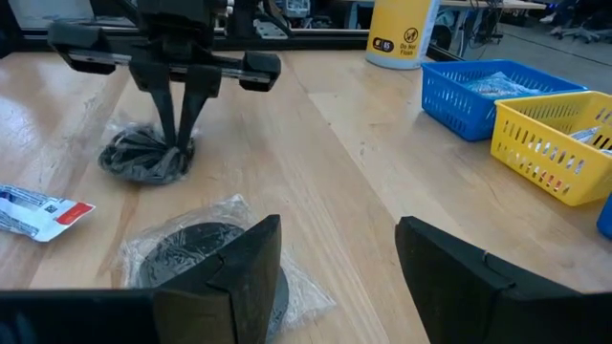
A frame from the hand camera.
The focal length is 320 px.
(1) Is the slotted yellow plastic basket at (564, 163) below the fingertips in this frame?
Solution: no
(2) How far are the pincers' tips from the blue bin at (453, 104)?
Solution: around 30.1 centimeters
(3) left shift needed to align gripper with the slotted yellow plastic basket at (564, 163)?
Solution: no
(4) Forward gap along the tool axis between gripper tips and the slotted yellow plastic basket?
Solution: around 14.5 centimeters
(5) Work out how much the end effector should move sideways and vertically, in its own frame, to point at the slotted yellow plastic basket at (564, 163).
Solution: right: 19.7 centimeters, down: 2.5 centimeters
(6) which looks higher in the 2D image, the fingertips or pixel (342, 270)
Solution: the fingertips
